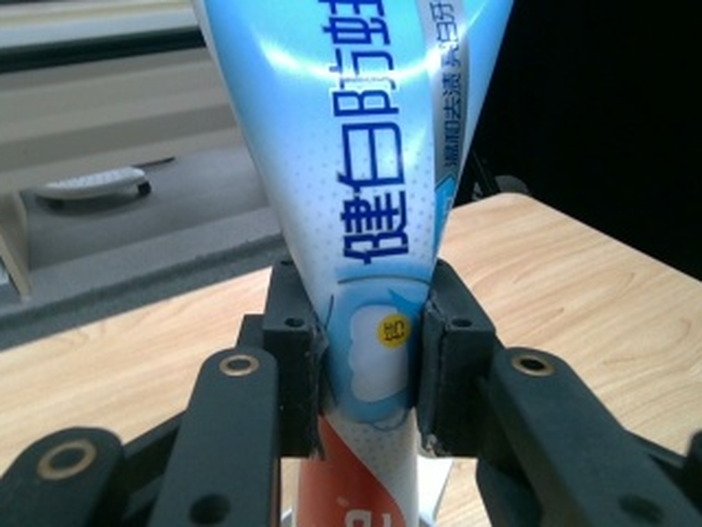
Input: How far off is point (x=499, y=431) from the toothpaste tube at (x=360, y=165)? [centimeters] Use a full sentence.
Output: The toothpaste tube at (x=360, y=165) and point (x=499, y=431) sit about 4.7 cm from each other.
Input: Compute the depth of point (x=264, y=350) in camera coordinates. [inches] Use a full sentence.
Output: Point (x=264, y=350) has a depth from the camera of 3.1 in.
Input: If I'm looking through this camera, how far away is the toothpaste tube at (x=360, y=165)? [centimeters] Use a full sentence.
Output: Relative to the camera, the toothpaste tube at (x=360, y=165) sits at a depth of 8.1 cm.
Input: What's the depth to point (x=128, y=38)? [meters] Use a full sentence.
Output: The estimated depth of point (x=128, y=38) from the camera is 0.910 m.
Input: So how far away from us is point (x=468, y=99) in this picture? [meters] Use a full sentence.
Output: Looking through the camera, point (x=468, y=99) is about 0.084 m away.
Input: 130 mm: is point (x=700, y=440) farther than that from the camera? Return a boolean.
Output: false
